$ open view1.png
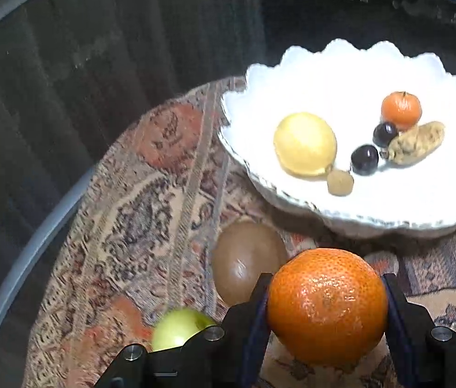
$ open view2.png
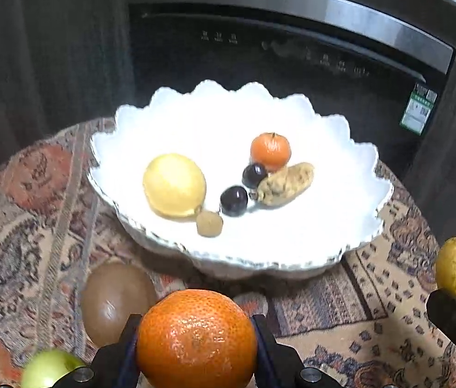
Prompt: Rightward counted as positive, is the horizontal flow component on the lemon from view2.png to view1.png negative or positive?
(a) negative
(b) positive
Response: (b)

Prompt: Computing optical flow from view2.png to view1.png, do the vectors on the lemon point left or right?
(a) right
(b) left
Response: (a)

